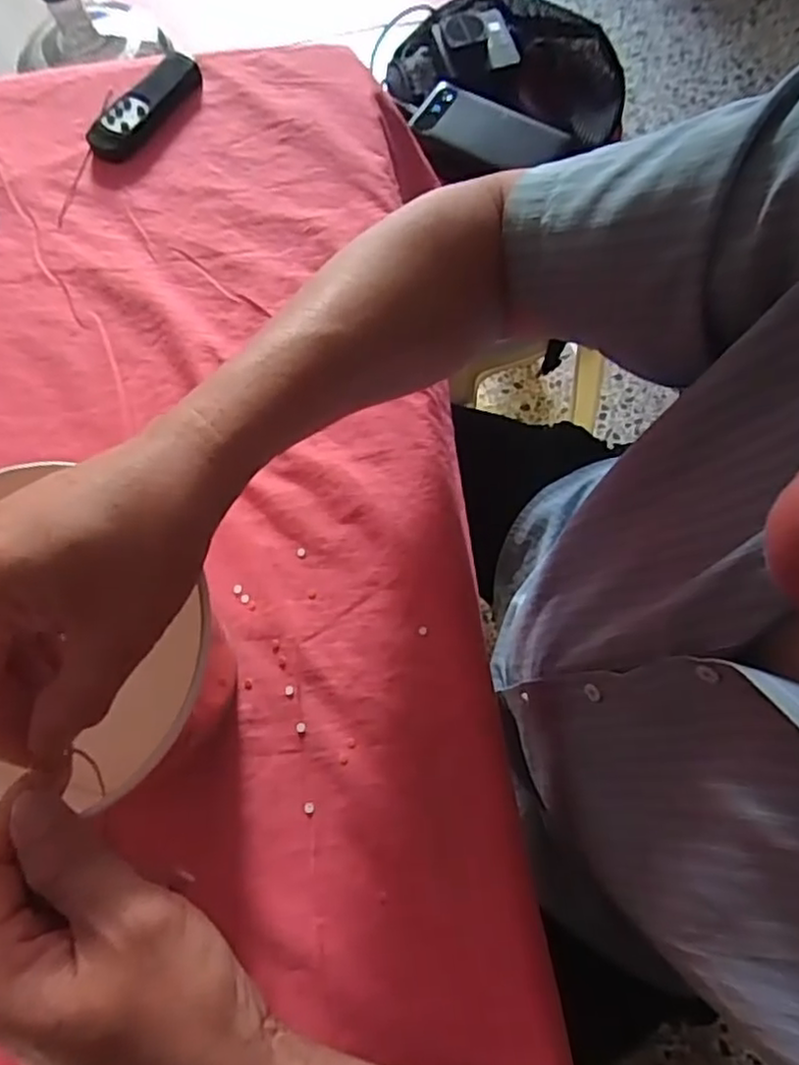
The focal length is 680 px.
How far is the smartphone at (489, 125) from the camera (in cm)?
65.6
